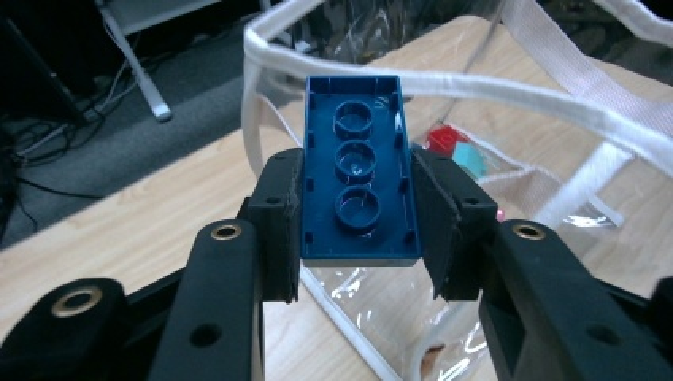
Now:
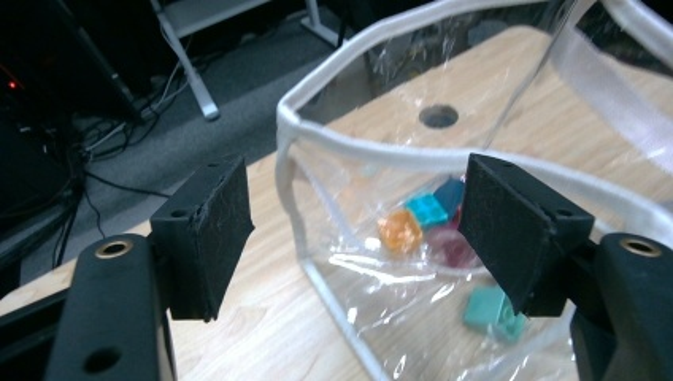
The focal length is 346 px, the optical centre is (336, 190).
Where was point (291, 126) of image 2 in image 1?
[260, 51]
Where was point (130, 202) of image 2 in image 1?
[73, 208]
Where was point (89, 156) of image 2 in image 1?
[23, 161]
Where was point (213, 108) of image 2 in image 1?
[165, 109]
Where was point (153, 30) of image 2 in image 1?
[95, 27]
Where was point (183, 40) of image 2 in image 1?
[129, 38]
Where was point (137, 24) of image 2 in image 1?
[76, 19]
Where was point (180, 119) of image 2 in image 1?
[128, 121]
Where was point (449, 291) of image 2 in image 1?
hidden
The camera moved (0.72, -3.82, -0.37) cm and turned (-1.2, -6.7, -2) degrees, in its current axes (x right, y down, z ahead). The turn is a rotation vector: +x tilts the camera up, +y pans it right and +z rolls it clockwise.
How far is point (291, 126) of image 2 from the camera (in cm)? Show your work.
In image 1: (260, 51)
Lens distortion: small
Without the rotation = (260, 51) rotated by (1.2, 6.7, 2) degrees = (306, 43)
Disparity in y = 43 − 126 = -83 px
Pixels from centre = 43 − 190 = -147 px
Depth = (focal length × move down − pixels from centre × move ahead) ÷ disparity = (346 × (-3.82) − (-147) × (-0.37)) ÷ (-83) = (-1321.72 − 54.39) ÷ (-83) = -1376.11 ÷ (-83) = 16.6 cm
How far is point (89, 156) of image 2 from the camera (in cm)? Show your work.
In image 1: (23, 161)
Lens distortion: small
Without the rotation = (23, 161) rotated by (1.2, 6.7, 2) degrees = (90, 147)
Disparity in y = 147 − 156 = -9 px, too small to triangulate
Depth by eye ≈ 158.7 cm
